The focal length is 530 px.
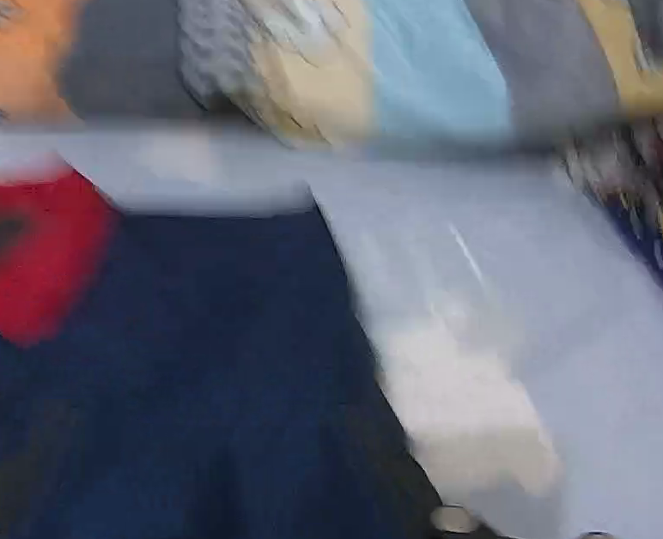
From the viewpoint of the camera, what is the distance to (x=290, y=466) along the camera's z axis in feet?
0.700

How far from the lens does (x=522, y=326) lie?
320 mm

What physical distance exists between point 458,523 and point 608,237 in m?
0.400

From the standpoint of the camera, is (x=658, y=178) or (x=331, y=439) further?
(x=658, y=178)

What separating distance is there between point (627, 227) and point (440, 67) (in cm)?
22.2

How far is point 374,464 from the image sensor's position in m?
0.101

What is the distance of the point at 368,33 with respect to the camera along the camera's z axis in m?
0.463

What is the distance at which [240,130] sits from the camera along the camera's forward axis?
1.535 feet

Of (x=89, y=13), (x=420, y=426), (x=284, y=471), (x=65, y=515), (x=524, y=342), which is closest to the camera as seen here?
(x=65, y=515)

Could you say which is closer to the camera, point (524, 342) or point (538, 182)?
point (524, 342)

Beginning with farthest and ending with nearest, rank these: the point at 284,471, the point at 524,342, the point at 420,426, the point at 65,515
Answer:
the point at 524,342 > the point at 420,426 > the point at 284,471 > the point at 65,515

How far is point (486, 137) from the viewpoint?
1.619ft

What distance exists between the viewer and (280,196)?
0.398 metres

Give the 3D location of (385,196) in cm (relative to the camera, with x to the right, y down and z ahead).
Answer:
(4.2, -5.5, 40.9)

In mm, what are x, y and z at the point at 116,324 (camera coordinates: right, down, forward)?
(-107, 28, 253)

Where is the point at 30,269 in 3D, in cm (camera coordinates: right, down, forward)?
(-17.3, 0.0, 27.7)

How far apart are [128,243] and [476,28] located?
38.0 centimetres

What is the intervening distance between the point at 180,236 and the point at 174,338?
8.9 centimetres

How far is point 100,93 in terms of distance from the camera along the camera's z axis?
449 millimetres

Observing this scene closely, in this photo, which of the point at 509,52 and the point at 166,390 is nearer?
the point at 166,390

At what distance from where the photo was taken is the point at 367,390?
246 mm

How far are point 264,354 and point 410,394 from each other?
0.082 meters

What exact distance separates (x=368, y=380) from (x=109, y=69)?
1.208 ft
